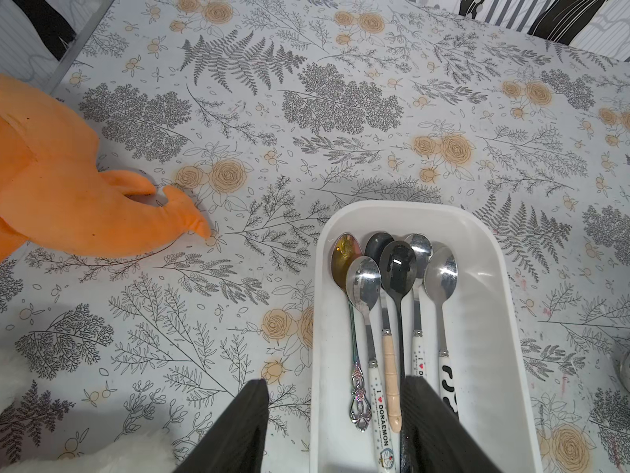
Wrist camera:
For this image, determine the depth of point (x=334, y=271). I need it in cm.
That's 26.7 cm.
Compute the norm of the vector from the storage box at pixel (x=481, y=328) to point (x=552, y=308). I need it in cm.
Straight line: 10.9 cm.
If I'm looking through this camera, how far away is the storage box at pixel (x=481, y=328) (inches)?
I'd say 9.5 in.
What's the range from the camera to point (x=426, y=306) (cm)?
Close to 27.1 cm.
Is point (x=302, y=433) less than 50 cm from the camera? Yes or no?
yes
